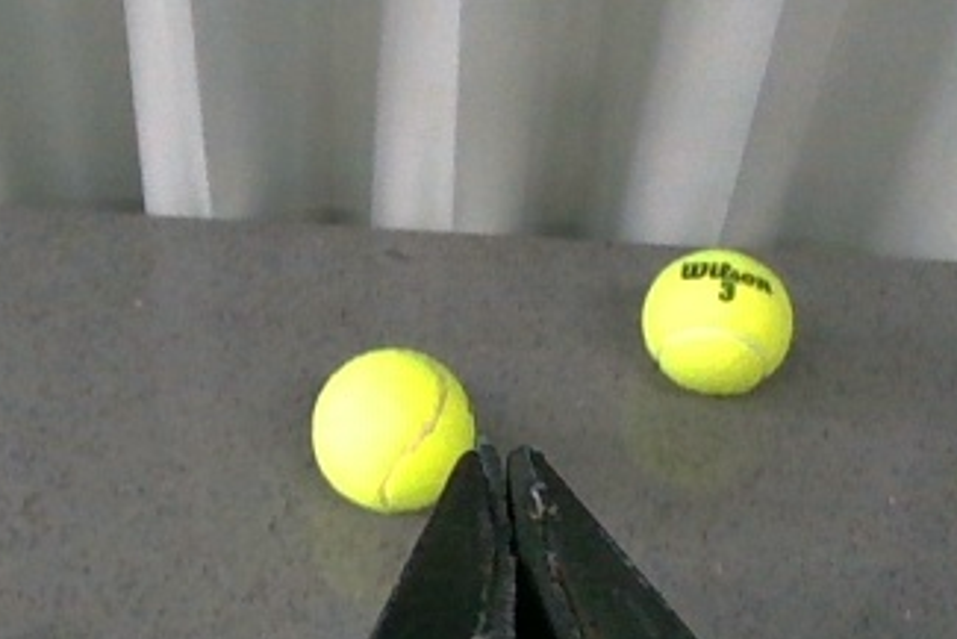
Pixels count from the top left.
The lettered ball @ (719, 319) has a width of 6.8 cm.
